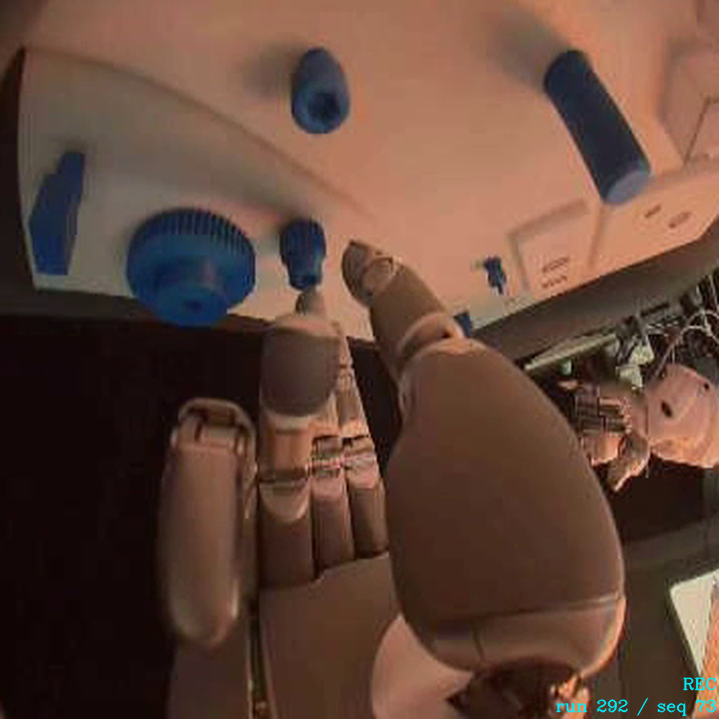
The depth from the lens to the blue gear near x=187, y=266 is 101 millimeters.
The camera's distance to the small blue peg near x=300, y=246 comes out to 116 millimeters.
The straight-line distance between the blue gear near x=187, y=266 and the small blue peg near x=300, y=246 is 49 millimeters.
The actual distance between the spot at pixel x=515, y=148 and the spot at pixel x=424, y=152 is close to 38 millimeters.
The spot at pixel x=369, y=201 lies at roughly 113 millimeters from the camera.
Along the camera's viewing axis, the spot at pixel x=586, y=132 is 47 millimeters out.
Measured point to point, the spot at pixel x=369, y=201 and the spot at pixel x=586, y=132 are 85 millimeters apart.
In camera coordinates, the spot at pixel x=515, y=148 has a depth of 86 millimeters.
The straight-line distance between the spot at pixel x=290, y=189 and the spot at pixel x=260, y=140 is 24 millimeters.
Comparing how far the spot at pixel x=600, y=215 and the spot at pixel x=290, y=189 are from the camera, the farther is the spot at pixel x=600, y=215.
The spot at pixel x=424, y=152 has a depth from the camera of 89 millimeters.
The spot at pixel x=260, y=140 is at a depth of 79 millimeters.
